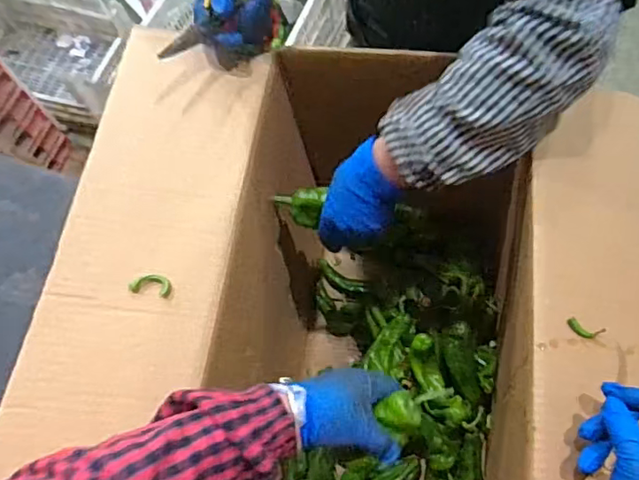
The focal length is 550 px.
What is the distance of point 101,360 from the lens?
0.51m

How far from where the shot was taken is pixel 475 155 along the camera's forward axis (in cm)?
52.9

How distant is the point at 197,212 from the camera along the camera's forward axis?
57.0 centimetres

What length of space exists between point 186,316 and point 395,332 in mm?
328

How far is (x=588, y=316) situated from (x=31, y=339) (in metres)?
0.49

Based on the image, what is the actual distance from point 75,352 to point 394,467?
0.43 m

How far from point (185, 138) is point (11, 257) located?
26.8 centimetres

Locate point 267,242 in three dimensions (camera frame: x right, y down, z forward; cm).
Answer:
(-5.4, 0.6, 67.3)

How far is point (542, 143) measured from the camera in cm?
54.7

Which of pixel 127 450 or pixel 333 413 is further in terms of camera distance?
pixel 333 413

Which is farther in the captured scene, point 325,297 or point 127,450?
point 325,297

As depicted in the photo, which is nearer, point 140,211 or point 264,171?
point 140,211

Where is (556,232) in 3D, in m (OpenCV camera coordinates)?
(0.226, -0.008, 0.499)

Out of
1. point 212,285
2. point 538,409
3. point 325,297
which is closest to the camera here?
point 538,409

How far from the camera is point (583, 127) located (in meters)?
0.56

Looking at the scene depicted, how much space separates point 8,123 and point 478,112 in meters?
1.50

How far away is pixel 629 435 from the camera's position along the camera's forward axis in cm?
36.6

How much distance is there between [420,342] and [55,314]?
15.89 inches

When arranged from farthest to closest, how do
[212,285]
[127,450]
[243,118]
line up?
[243,118], [212,285], [127,450]

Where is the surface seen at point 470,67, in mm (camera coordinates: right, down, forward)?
(139, -154, 504)

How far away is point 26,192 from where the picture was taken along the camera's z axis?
2.538 ft

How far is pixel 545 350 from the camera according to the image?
453mm

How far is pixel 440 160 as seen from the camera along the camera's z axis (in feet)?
1.75
